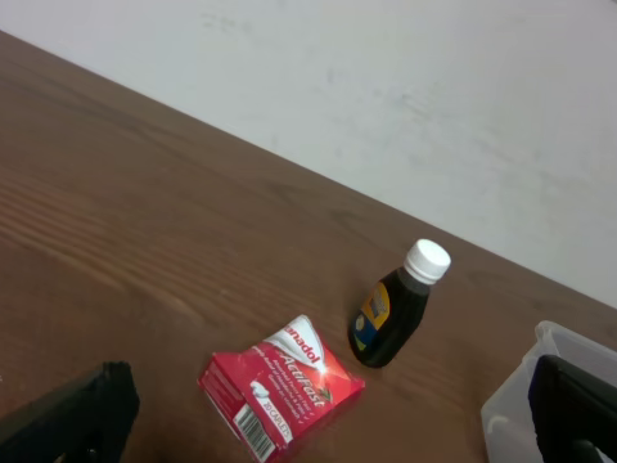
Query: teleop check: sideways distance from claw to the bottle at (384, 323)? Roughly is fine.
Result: 5cm right
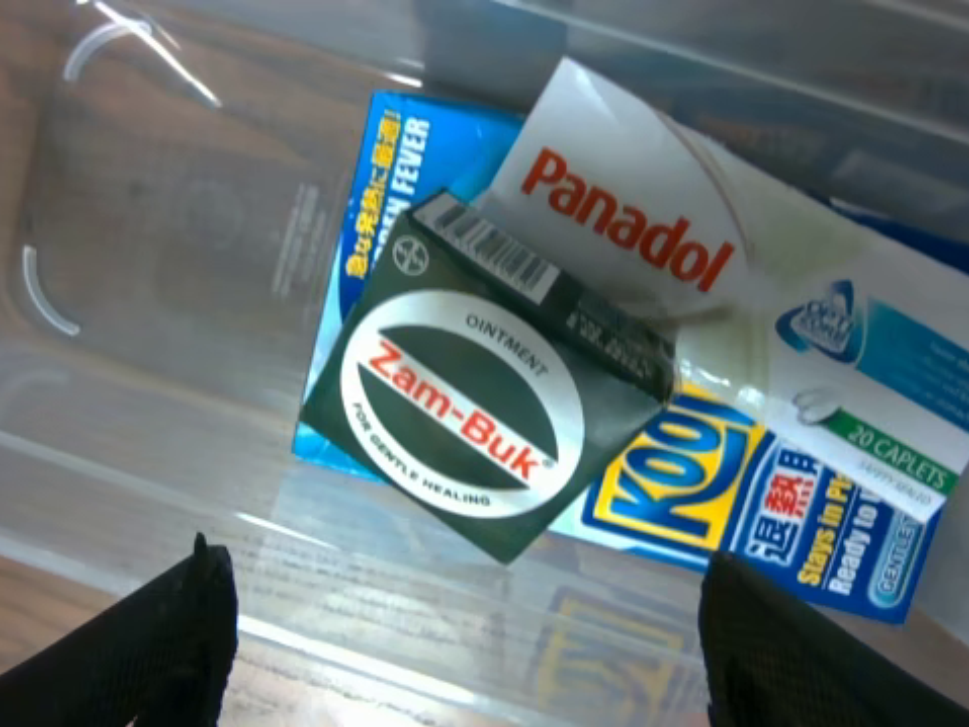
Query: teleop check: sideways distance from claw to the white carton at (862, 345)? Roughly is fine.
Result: 9cm right
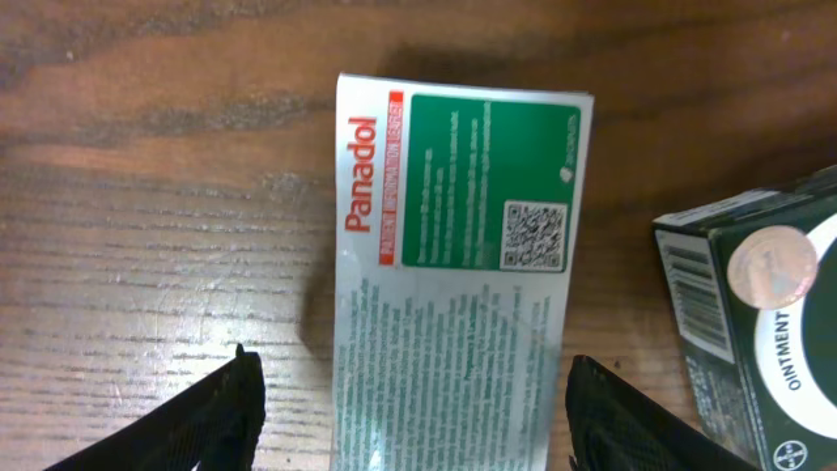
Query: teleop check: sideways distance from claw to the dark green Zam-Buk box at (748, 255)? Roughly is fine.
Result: 7cm right
